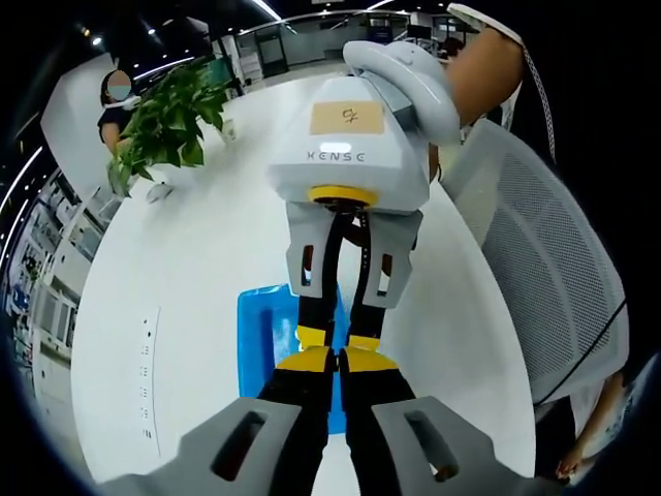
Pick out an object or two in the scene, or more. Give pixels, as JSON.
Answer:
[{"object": "mesh chair", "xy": [548, 268]}]

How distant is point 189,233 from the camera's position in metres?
0.402

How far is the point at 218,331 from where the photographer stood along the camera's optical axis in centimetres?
27.0

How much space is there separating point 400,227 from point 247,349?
0.206 m

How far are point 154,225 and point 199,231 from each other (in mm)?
227

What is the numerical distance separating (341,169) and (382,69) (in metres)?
0.051

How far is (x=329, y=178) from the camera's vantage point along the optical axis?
7.3cm

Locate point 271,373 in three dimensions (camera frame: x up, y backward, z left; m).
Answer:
(-0.153, -0.229, 0.078)

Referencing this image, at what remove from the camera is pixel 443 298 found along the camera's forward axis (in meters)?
0.257

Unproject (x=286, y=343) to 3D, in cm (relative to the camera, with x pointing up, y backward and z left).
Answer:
(-11.8, -25.1, 6.0)

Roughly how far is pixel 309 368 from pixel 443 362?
0.674ft

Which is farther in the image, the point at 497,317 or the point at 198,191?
the point at 198,191

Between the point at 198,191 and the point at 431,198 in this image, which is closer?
the point at 431,198

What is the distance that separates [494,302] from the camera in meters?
0.238

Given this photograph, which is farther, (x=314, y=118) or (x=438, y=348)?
(x=438, y=348)

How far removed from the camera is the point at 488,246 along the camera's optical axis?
326 millimetres

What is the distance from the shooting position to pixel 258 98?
1.035 meters

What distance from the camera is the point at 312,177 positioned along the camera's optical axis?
74 millimetres
